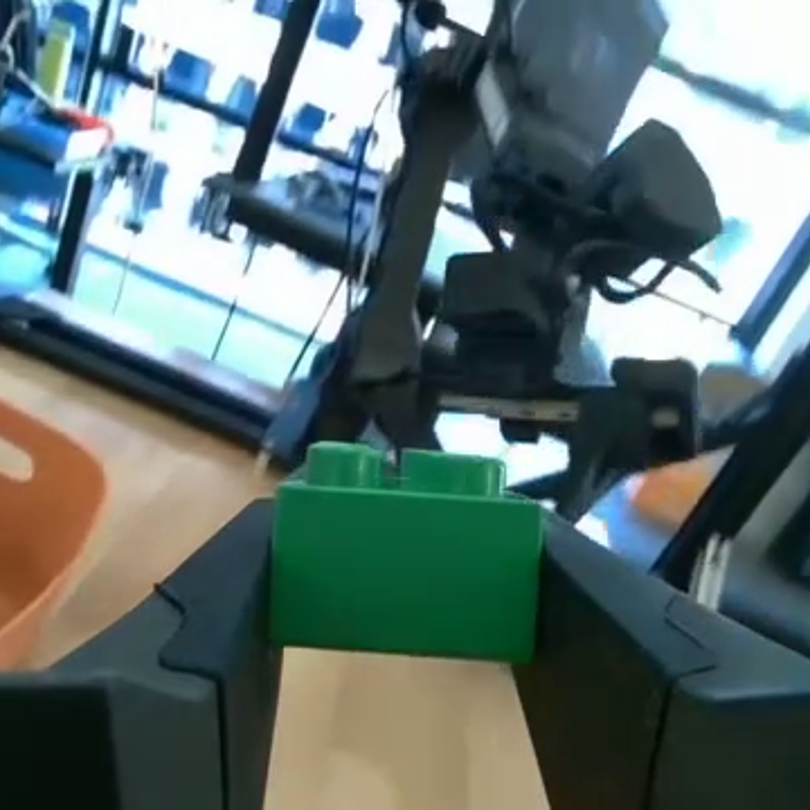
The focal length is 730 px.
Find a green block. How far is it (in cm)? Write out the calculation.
Pixel: (403, 552)
Endpoints: (274, 540), (538, 562)
Span in the image = sqrt((538 - 274)**2 + (562 - 540)**2) = 265 px
Actual span ~ 3.2 cm
Depth = focal length * actual span / span in the image = 730 * 3.2 / 265 = 8.8 cm
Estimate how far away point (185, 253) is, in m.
3.480
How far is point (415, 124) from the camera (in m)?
0.675
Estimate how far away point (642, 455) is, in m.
0.380
